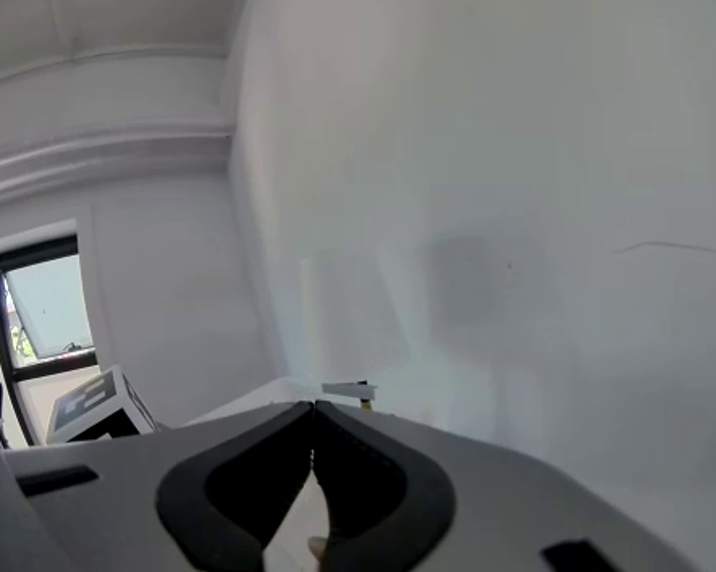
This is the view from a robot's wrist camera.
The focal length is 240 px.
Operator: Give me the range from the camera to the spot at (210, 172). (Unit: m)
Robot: About 1.376 m
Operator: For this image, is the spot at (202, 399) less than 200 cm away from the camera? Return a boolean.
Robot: True
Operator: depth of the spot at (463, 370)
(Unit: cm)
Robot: About 39.0 cm
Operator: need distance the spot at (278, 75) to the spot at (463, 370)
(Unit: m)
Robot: About 0.964 m
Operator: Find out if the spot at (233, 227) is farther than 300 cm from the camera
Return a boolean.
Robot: False
